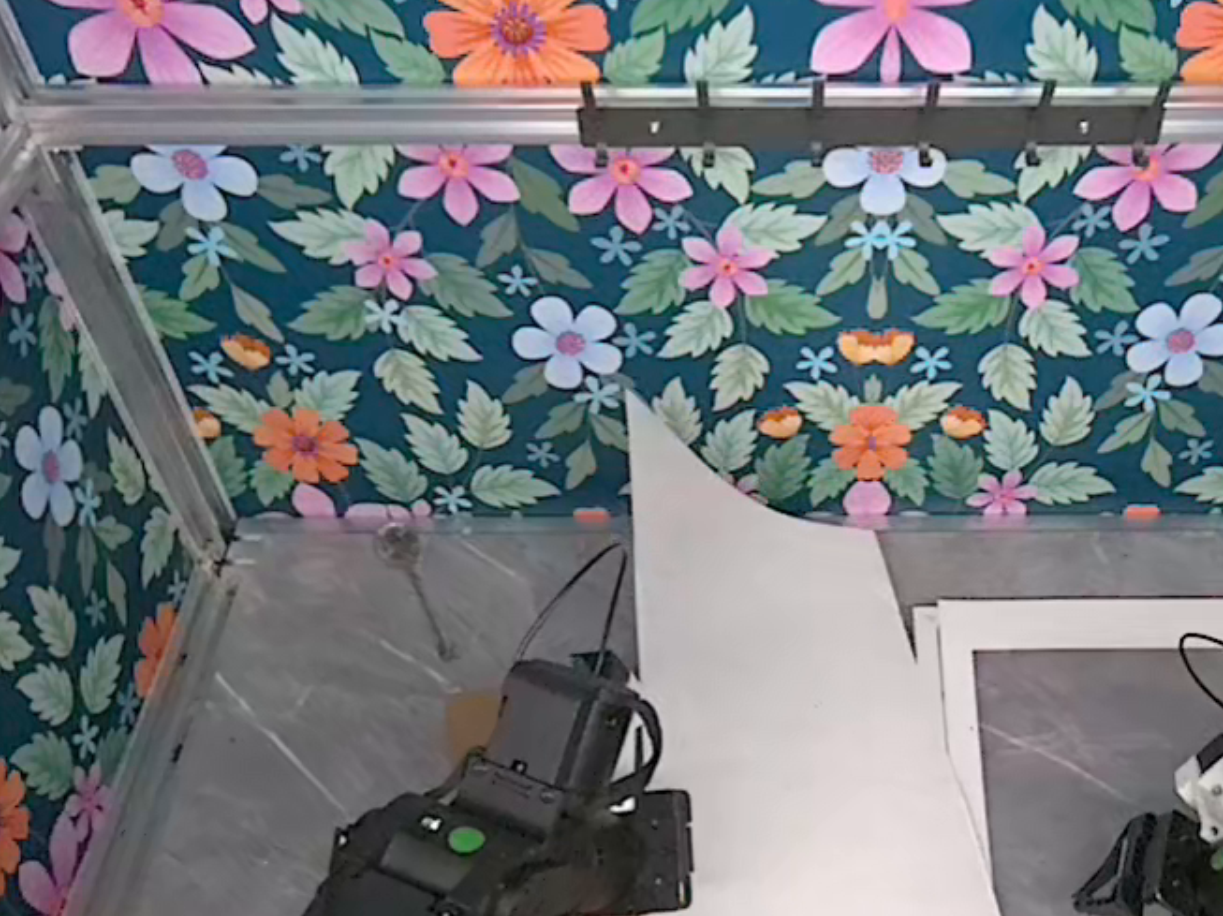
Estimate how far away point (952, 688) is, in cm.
108.2
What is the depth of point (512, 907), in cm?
58.4
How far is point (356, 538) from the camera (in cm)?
122.7
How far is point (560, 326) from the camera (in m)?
1.101
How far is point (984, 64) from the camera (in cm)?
93.3
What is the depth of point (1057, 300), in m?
1.090
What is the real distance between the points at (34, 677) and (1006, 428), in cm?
79.2
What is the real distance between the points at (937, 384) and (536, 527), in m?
0.391
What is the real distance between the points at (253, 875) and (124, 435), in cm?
39.4
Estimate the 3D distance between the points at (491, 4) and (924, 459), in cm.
51.0
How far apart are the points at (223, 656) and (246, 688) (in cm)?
4.7
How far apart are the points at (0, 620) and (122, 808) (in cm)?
19.4
